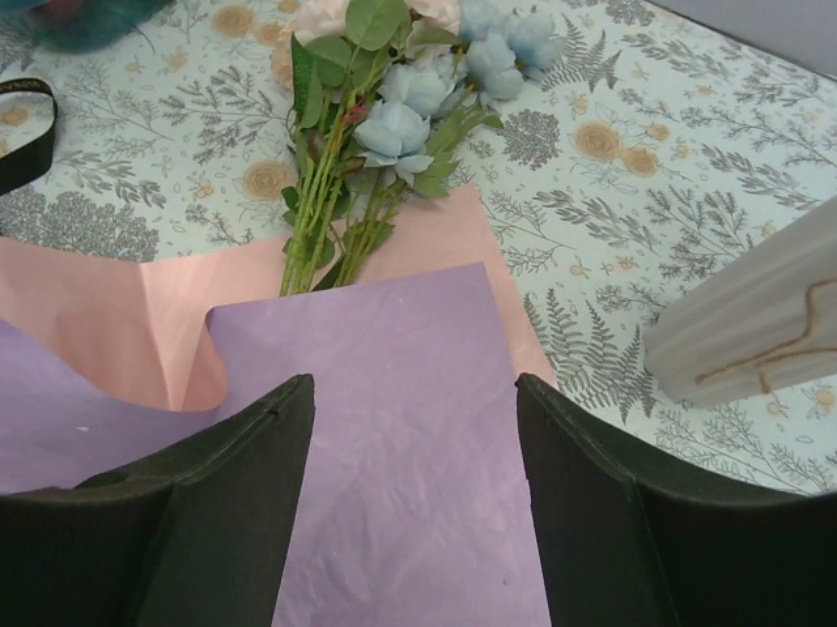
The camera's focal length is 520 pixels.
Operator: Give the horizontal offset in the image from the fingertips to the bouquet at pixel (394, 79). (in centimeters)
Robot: 1.9 cm left, roughly.
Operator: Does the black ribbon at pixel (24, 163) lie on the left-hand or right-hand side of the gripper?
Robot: Left!
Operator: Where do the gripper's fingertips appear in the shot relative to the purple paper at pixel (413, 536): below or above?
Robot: In the shot, the gripper's fingertips are above the purple paper at pixel (413, 536).
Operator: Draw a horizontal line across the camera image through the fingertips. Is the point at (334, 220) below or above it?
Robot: The point at (334, 220) appears above the fingertips in the camera image.
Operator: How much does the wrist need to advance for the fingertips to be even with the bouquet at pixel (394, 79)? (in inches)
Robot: Around 12.0 in to go.
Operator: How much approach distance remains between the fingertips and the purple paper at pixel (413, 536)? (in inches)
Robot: Looks like 1.1 in.
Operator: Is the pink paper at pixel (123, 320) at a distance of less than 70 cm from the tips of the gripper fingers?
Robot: yes
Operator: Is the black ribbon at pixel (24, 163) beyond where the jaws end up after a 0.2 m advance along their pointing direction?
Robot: yes
